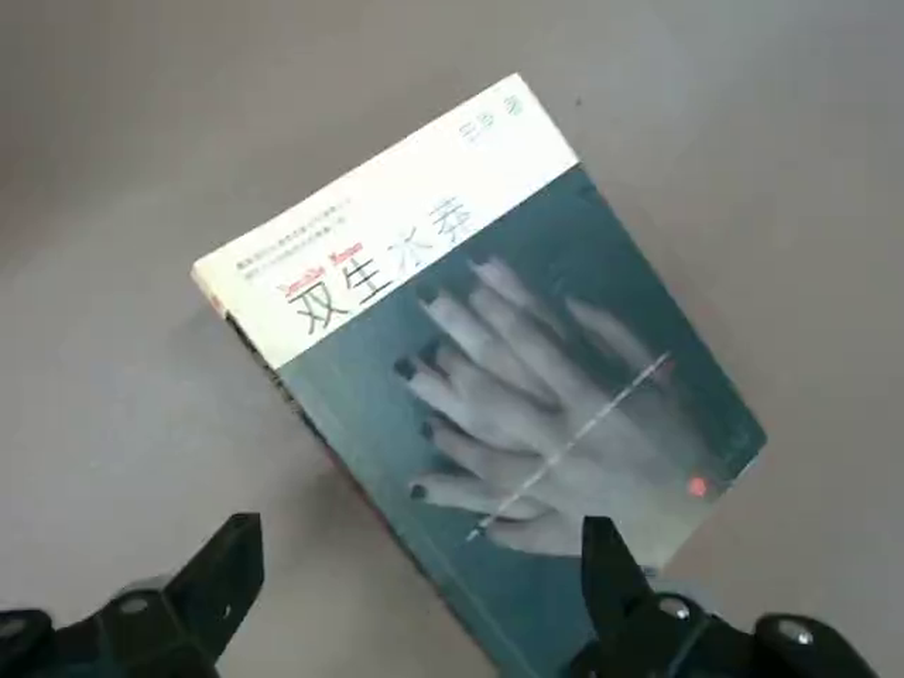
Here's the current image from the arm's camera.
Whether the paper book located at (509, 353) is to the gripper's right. yep
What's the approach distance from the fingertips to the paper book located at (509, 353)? I'd say 3.2 in.
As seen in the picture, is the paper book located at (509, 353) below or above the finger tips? In the picture, the paper book located at (509, 353) is above the finger tips.
